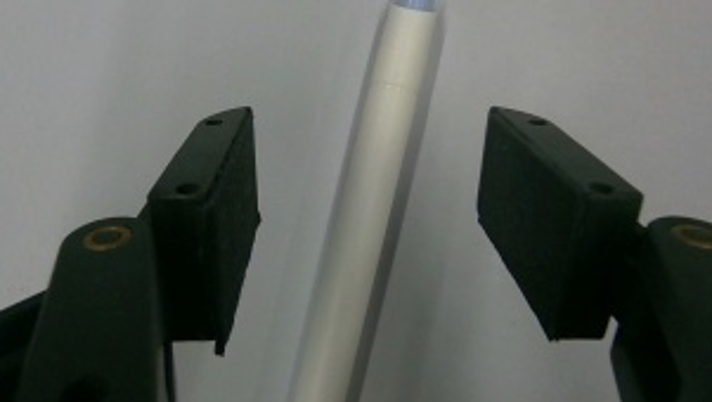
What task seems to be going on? The gripper seems to be lining up to grasp a slender object lying between its open jaws.
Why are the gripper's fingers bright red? They aren't red; the gripper's fingers are black or very dark.
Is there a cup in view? No, there's no cup.
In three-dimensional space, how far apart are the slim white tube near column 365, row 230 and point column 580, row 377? 67 mm
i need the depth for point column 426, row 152 142 mm
